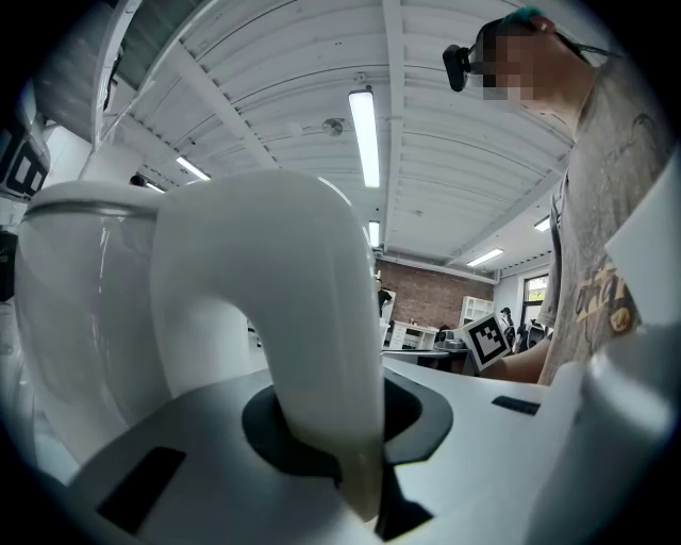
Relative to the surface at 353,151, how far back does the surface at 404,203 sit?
80 centimeters.
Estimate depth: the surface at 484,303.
372 centimeters.
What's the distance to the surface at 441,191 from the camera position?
201 centimeters.
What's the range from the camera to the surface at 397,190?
233 centimeters.
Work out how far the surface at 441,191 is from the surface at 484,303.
384 centimeters.
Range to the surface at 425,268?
449 centimeters.
